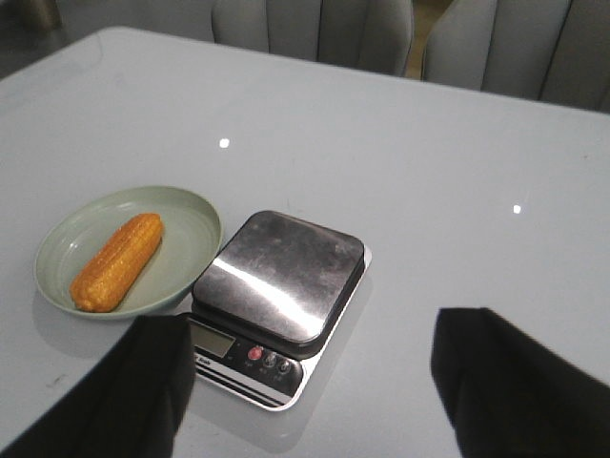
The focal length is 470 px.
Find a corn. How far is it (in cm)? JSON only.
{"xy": [105, 281], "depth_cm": 45.2}
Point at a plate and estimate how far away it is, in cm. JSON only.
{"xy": [192, 239], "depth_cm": 54.1}
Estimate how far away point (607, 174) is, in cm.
63.0
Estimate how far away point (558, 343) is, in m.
0.438
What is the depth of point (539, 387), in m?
0.084
